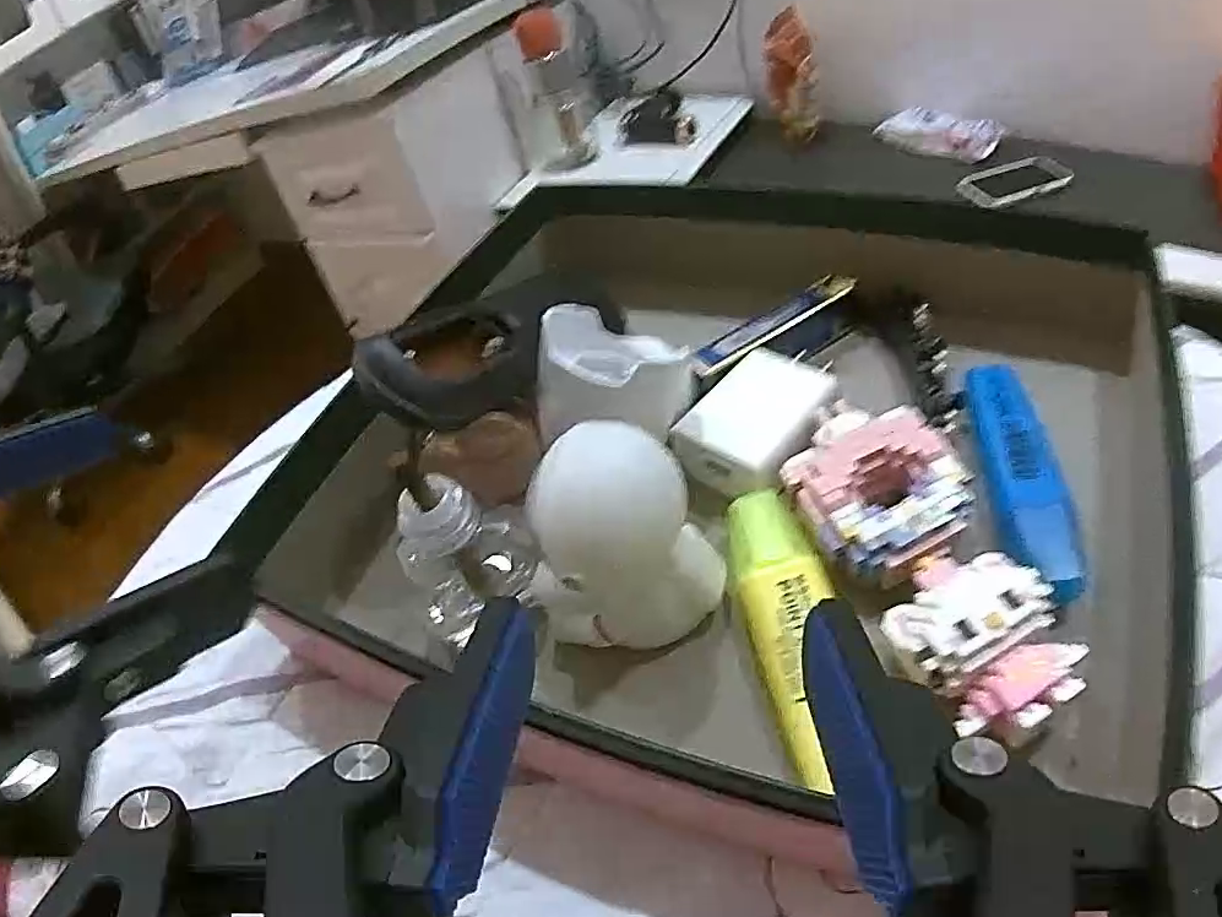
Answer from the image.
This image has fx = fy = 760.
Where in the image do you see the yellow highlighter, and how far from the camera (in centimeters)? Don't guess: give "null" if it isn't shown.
(777,608), 21.0 centimeters
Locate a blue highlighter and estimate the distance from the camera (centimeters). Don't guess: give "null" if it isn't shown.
(1022,473), 22.4 centimeters
